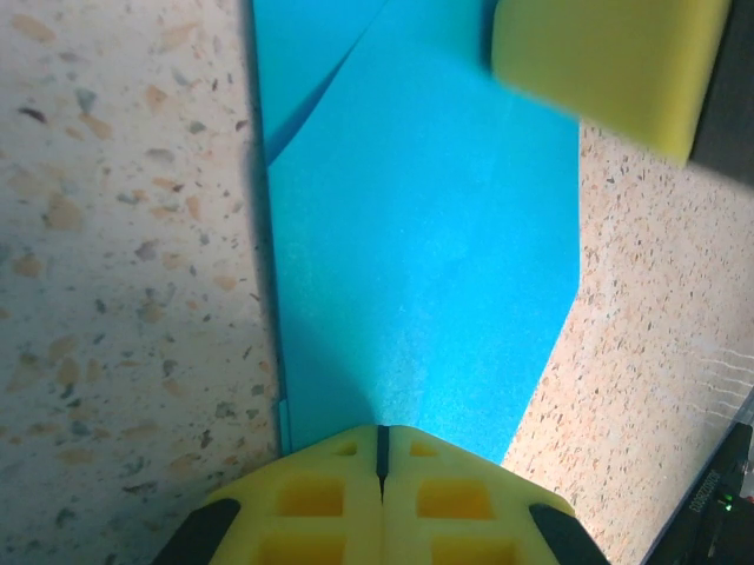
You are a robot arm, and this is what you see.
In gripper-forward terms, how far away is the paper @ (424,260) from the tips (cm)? Roughly 1.6 cm ahead of the tips.
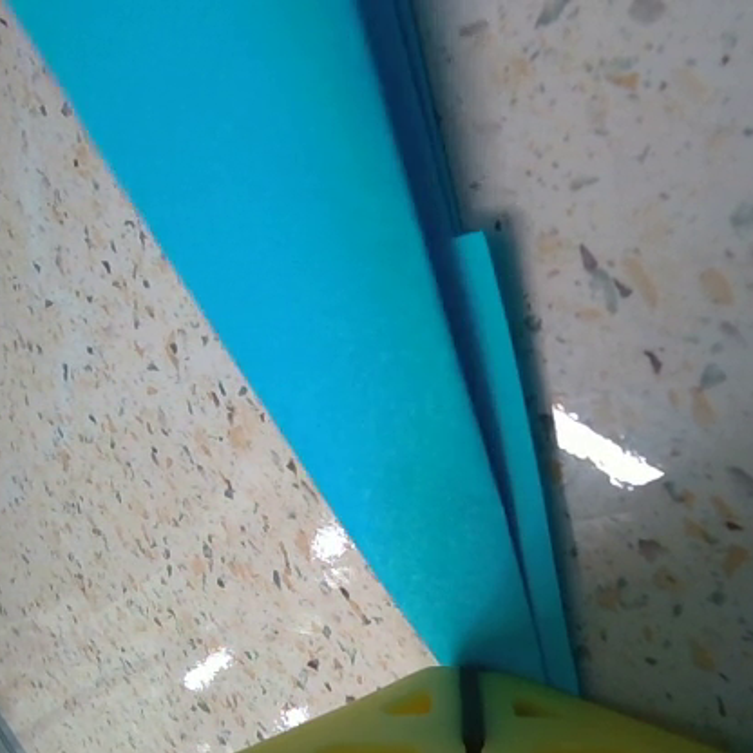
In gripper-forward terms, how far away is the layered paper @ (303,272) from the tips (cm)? Roughly 1.4 cm ahead of the tips.
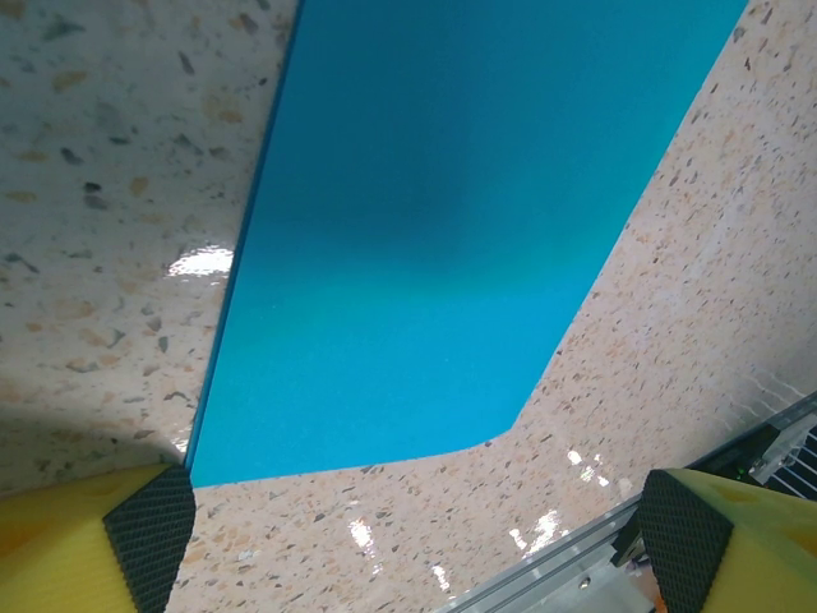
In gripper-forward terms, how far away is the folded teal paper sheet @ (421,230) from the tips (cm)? Roughly 2.2 cm ahead of the tips.
